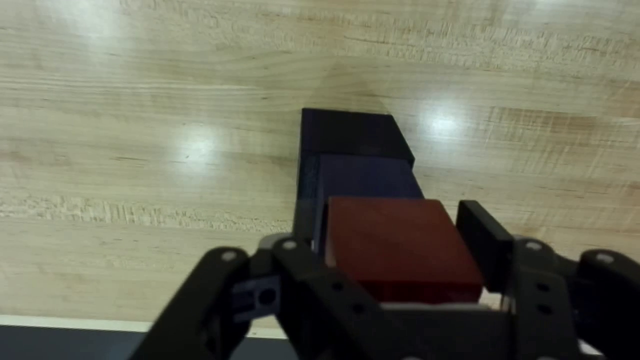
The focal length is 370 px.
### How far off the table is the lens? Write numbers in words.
twenty-five centimetres

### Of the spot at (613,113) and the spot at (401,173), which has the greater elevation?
the spot at (401,173)

